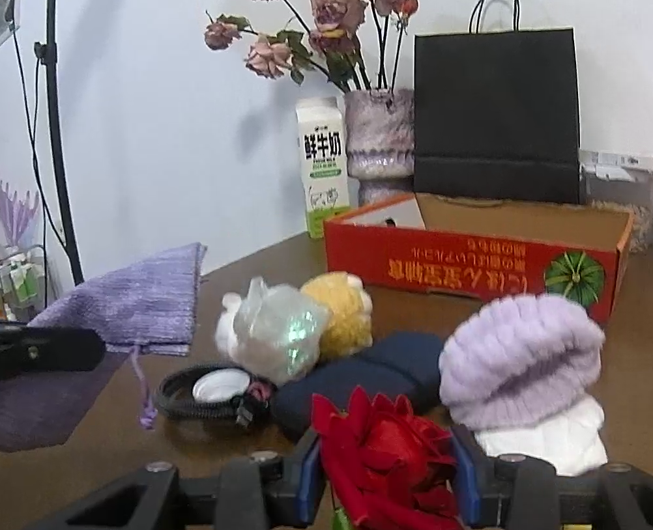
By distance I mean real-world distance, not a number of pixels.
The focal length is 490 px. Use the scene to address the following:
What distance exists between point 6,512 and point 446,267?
43.7 centimetres

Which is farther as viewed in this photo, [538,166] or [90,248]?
[90,248]

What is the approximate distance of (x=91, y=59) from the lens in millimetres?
1266

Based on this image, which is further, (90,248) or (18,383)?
(90,248)

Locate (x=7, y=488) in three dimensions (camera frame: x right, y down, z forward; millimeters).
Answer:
(-222, 139, 248)

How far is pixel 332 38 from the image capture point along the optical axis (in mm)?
658

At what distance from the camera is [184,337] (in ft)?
0.655

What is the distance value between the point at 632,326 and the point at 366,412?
36.9cm

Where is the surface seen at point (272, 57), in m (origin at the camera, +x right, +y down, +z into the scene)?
(-0.090, -0.318, 0.693)

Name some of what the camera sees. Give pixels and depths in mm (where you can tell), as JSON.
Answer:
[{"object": "coiled black cable", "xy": [203, 412]}, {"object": "red fabric rose", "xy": [391, 461], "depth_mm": 107}, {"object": "dark blue pouch", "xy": [368, 380]}]

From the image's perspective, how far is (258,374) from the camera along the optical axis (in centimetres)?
30.5

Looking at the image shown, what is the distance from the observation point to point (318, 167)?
2.546ft

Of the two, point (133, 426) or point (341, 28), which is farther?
point (341, 28)

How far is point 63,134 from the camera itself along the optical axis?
143.5 centimetres

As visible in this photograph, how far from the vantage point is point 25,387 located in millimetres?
182

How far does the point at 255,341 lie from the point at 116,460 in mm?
124

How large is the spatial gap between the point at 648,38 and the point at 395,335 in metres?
0.655

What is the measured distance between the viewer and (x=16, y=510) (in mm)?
228
